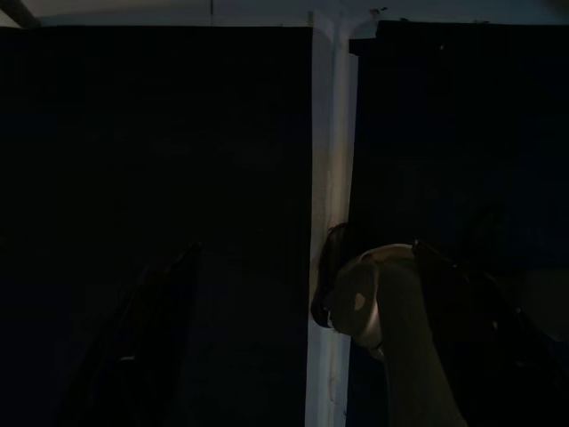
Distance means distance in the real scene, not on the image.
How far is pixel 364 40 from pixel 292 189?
0.247m

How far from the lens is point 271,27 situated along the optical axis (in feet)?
1.752

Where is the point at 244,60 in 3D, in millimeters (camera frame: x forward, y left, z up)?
(535, 63, 226)

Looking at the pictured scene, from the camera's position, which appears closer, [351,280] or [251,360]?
[351,280]

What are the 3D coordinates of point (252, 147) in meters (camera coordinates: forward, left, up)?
(0.558, 0.055, 0.101)

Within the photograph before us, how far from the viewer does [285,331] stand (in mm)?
635

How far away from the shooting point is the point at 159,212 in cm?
56.7

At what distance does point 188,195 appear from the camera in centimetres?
56.5

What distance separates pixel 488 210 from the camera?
1.966ft

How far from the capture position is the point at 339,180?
0.570 m

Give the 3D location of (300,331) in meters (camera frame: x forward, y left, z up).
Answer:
(0.633, -0.022, -0.207)

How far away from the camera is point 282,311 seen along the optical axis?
24.73 inches

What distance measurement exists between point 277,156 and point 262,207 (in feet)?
0.280

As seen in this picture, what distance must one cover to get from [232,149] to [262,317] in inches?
11.39

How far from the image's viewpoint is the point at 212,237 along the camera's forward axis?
0.581 m

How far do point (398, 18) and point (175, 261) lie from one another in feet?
1.882

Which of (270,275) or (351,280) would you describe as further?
(270,275)

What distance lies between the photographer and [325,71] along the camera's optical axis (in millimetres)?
536

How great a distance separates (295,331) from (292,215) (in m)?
0.209

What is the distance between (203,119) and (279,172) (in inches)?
5.50
